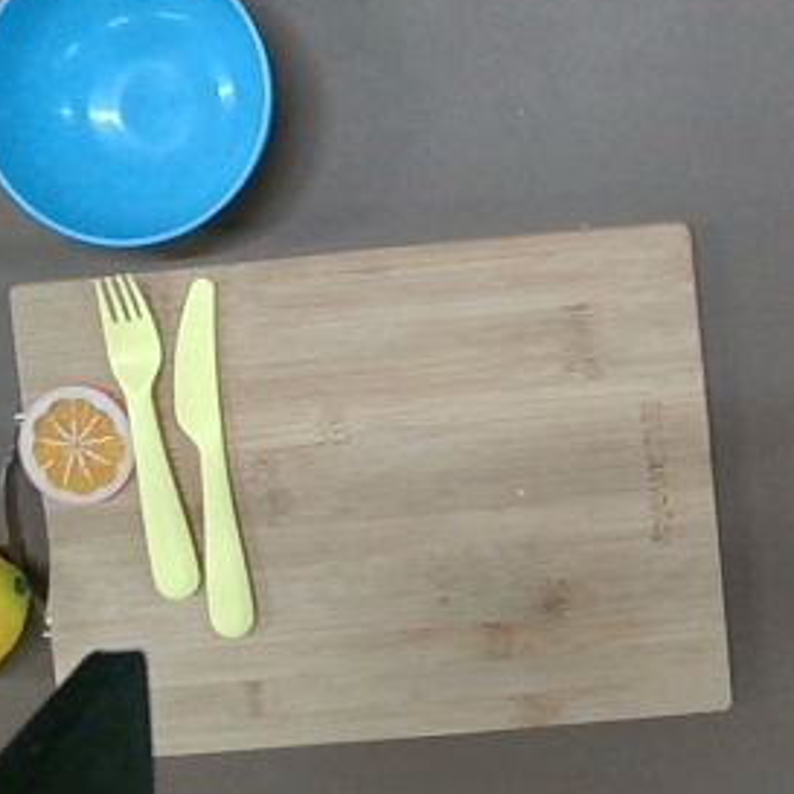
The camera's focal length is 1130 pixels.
Prompt: For a two-finger grasp, how wide is the orange at (71, 437)?
Response: 54mm

Prompt: I'd like the distance from the camera to the orange at (71, 437).
Response: 539mm

